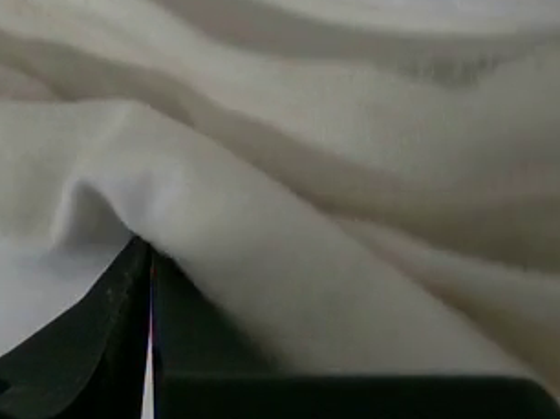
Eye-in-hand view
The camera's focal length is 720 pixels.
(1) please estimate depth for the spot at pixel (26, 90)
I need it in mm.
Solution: approx. 164 millimeters
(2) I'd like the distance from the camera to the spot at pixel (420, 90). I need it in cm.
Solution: approx. 11.1 centimeters
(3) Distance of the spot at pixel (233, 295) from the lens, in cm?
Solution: approx. 11.9 centimeters
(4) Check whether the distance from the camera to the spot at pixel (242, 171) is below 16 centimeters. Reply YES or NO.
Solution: YES
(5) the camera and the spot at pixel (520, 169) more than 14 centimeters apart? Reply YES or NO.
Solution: NO
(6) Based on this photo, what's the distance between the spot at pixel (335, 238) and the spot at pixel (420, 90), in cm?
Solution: approx. 2.8 centimeters
